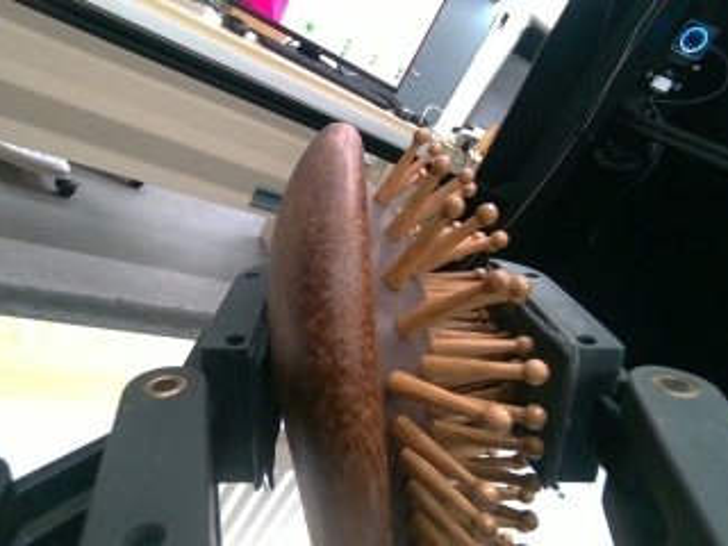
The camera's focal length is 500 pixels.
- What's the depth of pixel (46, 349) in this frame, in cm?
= 29.6
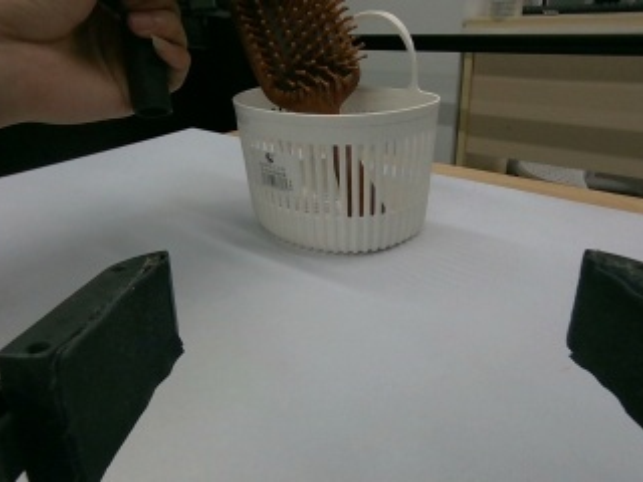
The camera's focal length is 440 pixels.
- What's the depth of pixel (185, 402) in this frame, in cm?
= 20.2
